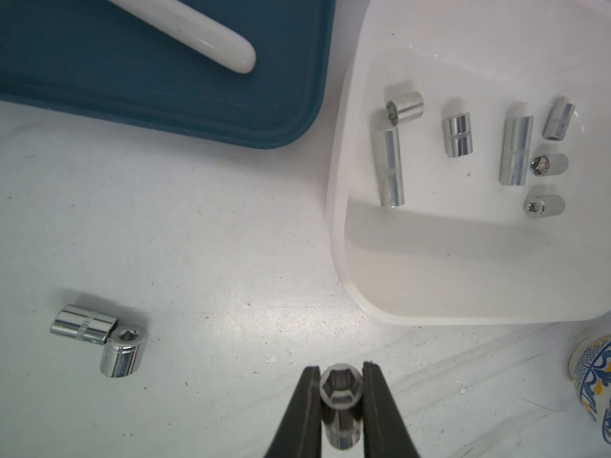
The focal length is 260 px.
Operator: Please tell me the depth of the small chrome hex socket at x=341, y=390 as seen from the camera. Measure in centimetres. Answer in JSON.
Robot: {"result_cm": 7.8}
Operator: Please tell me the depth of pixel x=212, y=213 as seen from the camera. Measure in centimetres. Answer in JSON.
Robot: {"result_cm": 16.4}
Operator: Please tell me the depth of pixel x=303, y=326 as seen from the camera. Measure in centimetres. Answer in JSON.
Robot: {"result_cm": 19.7}
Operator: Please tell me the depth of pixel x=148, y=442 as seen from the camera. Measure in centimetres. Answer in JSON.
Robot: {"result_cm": 19.9}
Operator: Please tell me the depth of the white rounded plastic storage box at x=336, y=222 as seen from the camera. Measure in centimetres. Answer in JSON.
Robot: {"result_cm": 11.3}
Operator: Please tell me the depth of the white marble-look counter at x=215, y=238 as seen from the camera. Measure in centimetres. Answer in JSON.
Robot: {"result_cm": 16.8}
